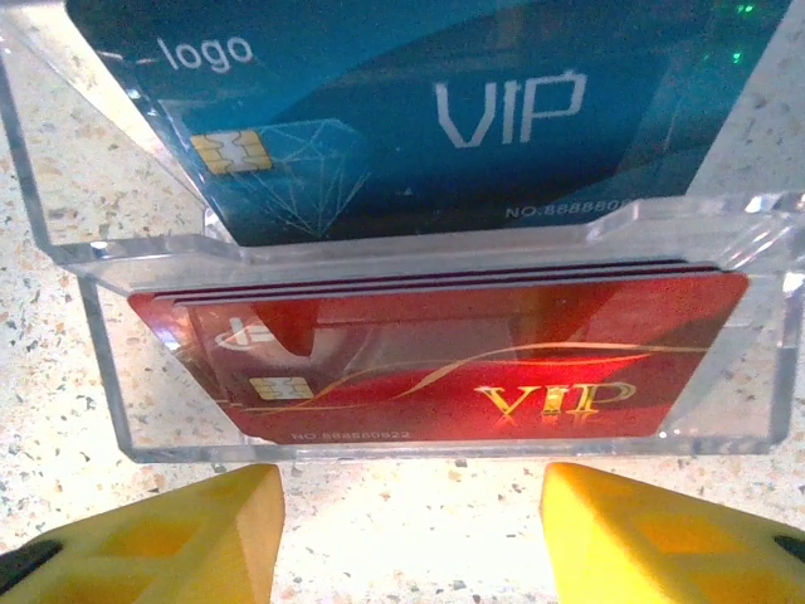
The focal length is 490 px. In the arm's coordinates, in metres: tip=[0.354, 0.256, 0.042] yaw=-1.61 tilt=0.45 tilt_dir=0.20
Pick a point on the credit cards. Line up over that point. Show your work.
Credit cards: at (478, 371)
Spot straight below the gripper: (424, 444)
Offset right in the picture: about 0.013 m
Offset up in the picture: about 0.024 m
Picture right, in the arm's axes = (cos(yaw), sin(yaw)) = (cos(-1.61), sin(-1.61)) = (-0.039, -0.999)
Picture up, in the arm's axes = (-sin(yaw), cos(yaw)) = (0.999, -0.039)
Move = offset right * picture right + offset up * picture up = 0.013 * (-0.039, -0.999) + 0.024 * (0.999, -0.039) = (0.023, -0.014) m
Target = tip + move = (0.354, 0.256) + (0.023, -0.014) = (0.377, 0.242) m
Distance to move = sqrt(0.023^2 + (-0.014)^2) = 0.027 m
Already lined up (within 0.02 m)? 0.027 >= 0.02, so no
